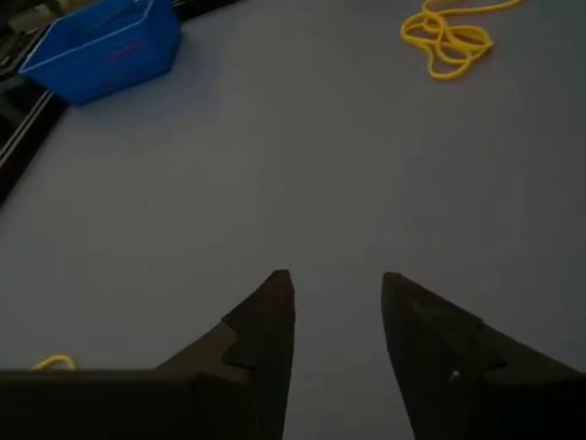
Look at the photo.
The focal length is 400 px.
Between the point at (x=280, y=87) and the point at (x=381, y=331), which is further from where the shot was taken?
1. the point at (x=381, y=331)
2. the point at (x=280, y=87)
Answer:
2.
Is the point at (x=463, y=422) further away from the camera than the point at (x=330, y=397)?
1. No
2. Yes
Answer:
1.
What distance is the point at (x=270, y=290) from the camera at?
1. 9.2cm
2. 13.2cm
Answer:
1.
Please verify whether the lens is less than 24cm from the point at (x=55, y=100).
1. No
2. Yes
Answer:
1.
Looking at this photo, what's the depth of the point at (x=458, y=95)?
1. 23.8cm
2. 13.9cm
Answer:
1.
